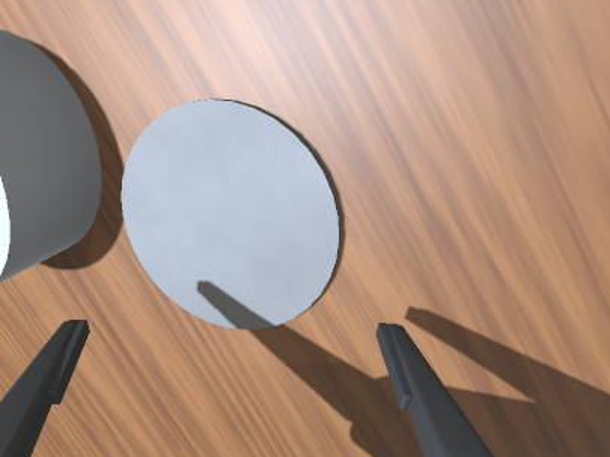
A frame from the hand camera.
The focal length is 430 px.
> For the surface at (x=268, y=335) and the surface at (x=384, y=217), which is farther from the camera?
the surface at (x=268, y=335)
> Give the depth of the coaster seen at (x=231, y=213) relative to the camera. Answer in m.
0.163m
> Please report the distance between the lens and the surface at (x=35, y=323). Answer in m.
0.230m
